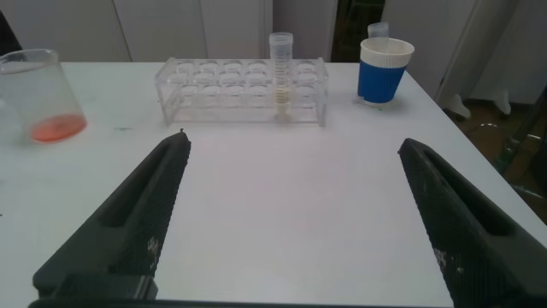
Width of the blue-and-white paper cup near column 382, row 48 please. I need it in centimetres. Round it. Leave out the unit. 6
